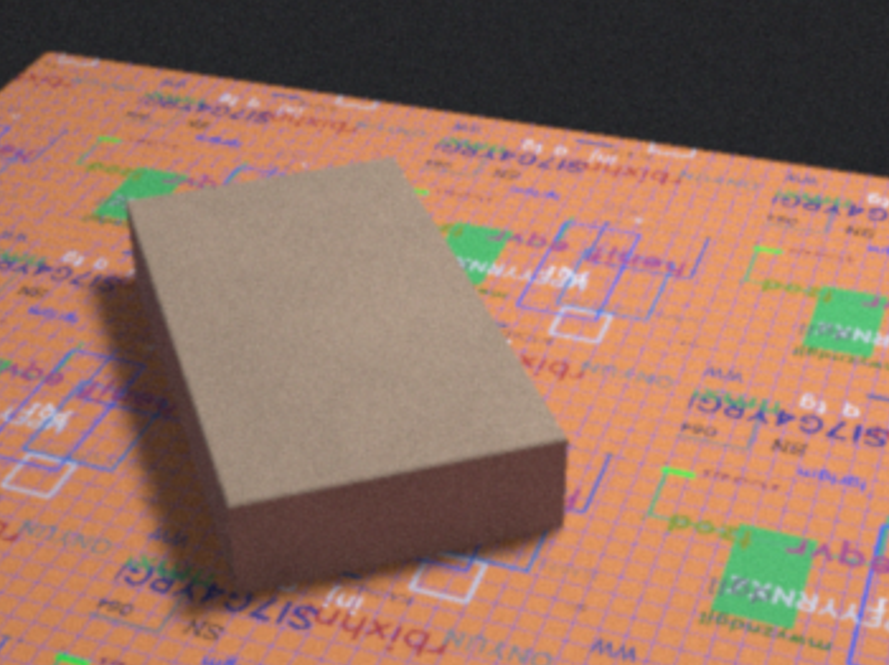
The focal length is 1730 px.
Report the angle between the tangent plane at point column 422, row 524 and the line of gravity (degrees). 0 degrees
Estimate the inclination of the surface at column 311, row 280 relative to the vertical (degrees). 90 degrees
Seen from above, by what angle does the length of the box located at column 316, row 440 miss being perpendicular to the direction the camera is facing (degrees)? 72 degrees
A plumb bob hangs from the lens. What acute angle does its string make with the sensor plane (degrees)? 35 degrees
